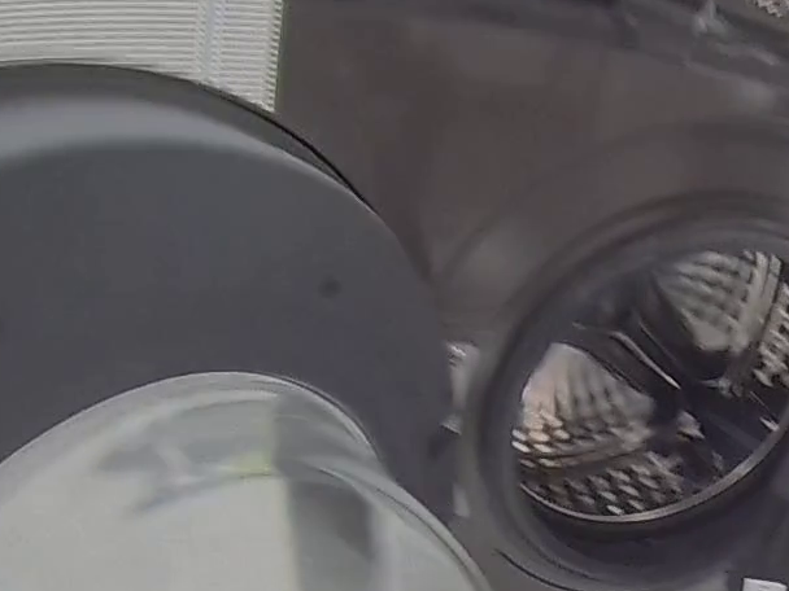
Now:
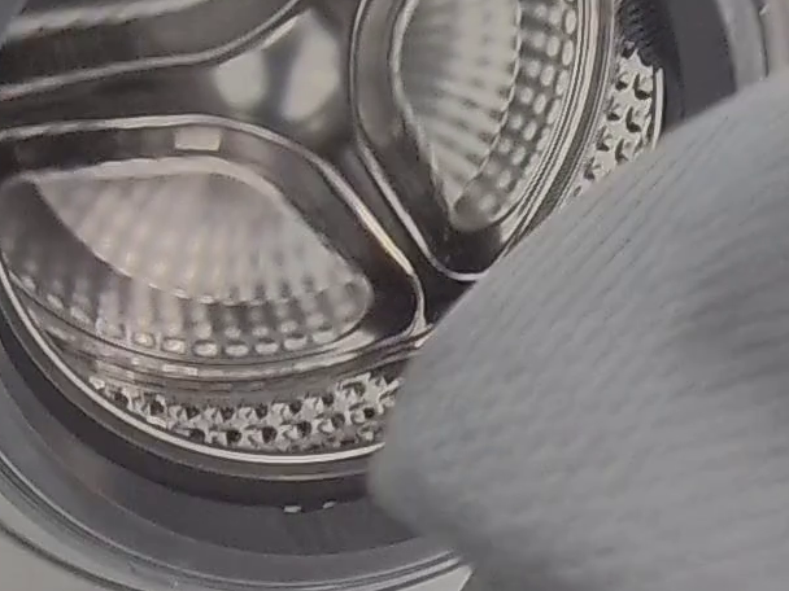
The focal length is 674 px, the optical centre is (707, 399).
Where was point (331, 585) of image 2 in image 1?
[662, 582]
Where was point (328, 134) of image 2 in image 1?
[619, 315]
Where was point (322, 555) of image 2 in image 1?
[658, 567]
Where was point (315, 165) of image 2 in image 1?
[614, 334]
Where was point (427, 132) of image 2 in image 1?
[679, 301]
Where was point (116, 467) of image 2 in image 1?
[554, 531]
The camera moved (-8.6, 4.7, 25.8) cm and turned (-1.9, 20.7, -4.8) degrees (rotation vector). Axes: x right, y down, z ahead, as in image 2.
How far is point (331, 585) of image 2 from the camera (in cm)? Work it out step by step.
In image 1: (662, 582)
Lens distortion: too large to triangulate
Depth ≈ 26.9 cm
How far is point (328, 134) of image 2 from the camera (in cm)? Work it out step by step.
In image 1: (619, 315)
Lens distortion: too large to triangulate
Depth ≈ 41.5 cm
